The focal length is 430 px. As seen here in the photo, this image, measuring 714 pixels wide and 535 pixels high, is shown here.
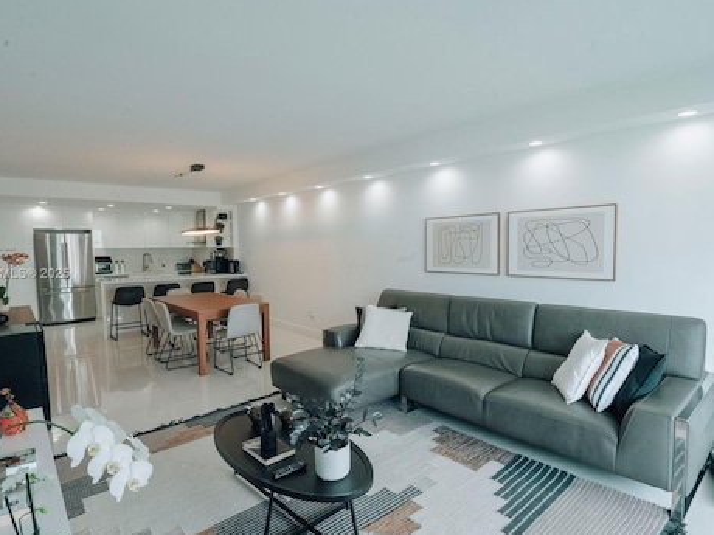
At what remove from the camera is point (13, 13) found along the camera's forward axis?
199 cm

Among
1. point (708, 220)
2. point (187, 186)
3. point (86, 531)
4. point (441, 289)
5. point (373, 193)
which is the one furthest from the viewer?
point (187, 186)

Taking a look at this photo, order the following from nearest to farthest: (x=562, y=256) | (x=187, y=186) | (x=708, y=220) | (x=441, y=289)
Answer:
1. (x=708, y=220)
2. (x=562, y=256)
3. (x=441, y=289)
4. (x=187, y=186)

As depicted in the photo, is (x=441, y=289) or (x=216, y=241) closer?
(x=441, y=289)

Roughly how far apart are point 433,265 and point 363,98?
196 cm

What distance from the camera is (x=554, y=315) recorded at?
129 inches

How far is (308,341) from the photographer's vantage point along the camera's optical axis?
610cm

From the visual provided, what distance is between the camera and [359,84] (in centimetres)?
290

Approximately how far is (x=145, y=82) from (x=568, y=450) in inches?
137

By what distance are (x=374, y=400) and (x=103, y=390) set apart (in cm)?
275

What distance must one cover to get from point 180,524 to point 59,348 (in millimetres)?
4949

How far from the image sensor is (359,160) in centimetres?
499

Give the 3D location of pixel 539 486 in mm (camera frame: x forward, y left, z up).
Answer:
(2444, -1063, -1273)

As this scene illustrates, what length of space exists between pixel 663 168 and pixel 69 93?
4121mm

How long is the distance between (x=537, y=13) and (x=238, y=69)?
167 centimetres

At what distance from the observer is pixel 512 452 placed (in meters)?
2.84

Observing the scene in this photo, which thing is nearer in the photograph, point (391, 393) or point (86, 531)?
point (86, 531)

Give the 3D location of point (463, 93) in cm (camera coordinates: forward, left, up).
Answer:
(311, -78, 126)

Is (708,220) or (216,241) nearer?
(708,220)

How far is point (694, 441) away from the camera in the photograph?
7.25 ft

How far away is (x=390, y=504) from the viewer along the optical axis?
2.29 meters

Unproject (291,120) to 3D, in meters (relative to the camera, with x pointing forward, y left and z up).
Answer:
(3.66, 0.55, 1.24)

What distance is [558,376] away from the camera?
2884 mm
